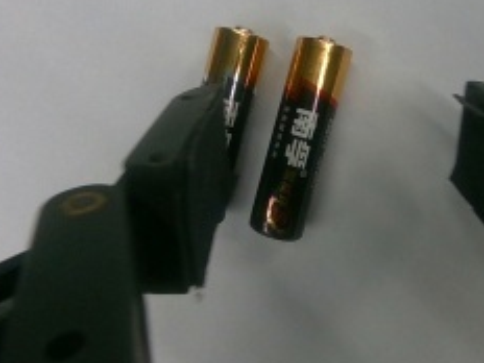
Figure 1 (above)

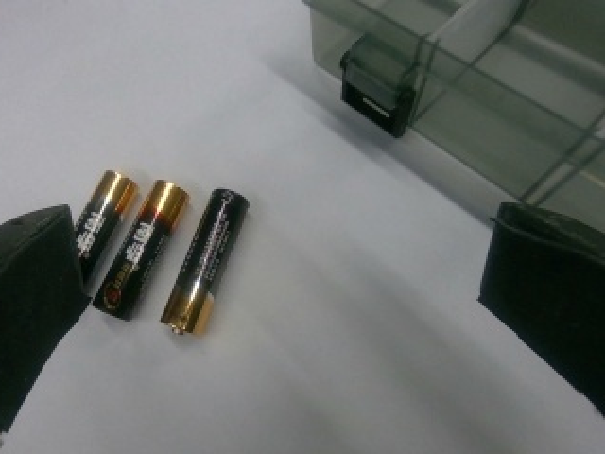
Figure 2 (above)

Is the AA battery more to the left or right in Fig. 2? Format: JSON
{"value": "left"}
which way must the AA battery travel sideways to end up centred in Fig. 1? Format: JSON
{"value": "left"}
